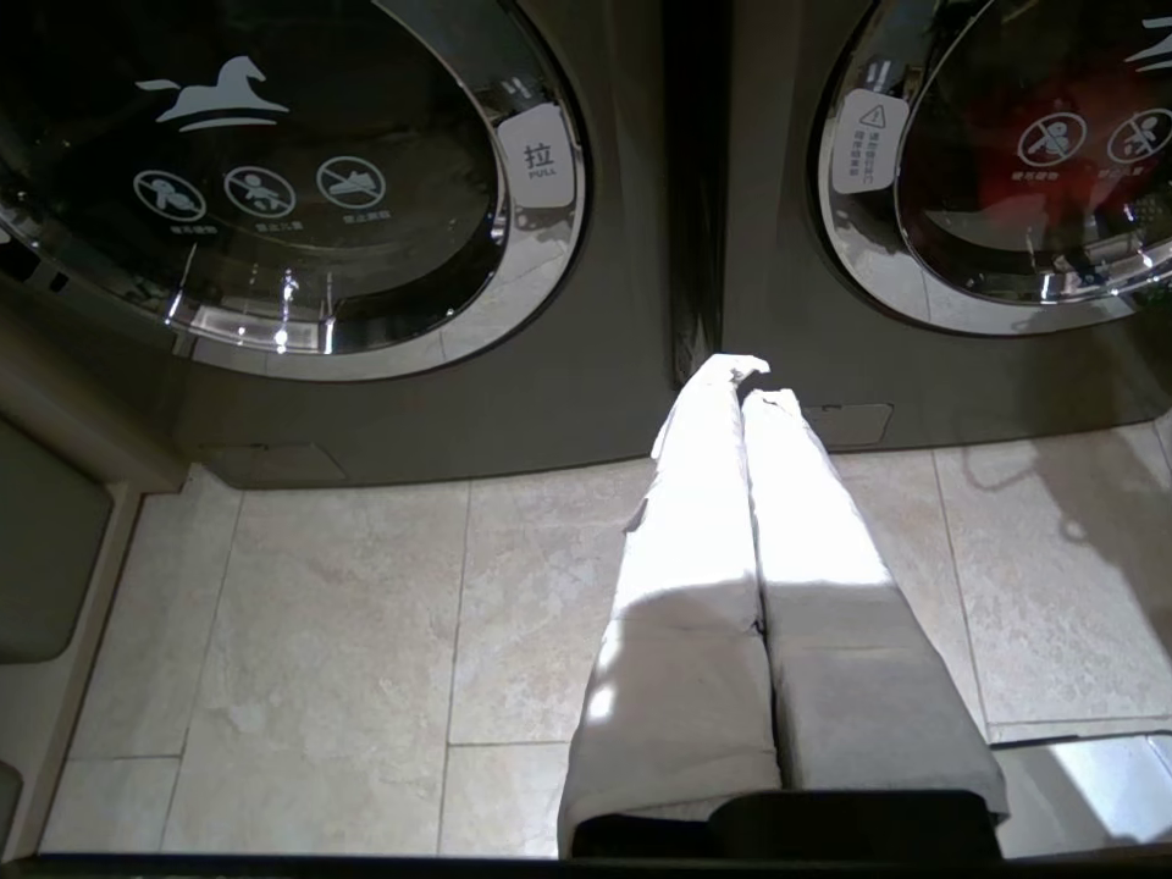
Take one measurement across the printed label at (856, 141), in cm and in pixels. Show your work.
Real size ≈ 5.4 cm
Edges: (834, 136), (896, 151)
Apparent size = √((896 - 834)² + (151 - 136)²) = 64 px
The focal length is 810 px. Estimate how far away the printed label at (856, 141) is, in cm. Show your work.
Depth = focal length × real size / apparent size = 810 × 5.4 / 64 = 68.3 cm
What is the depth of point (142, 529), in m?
1.168
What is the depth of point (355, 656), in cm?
107.2
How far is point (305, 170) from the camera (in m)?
0.654
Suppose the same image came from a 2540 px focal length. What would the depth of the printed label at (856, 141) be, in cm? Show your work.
Depth = focal length × real size / apparent size = 2540 × 5.4 / 64 = 214.3 cm
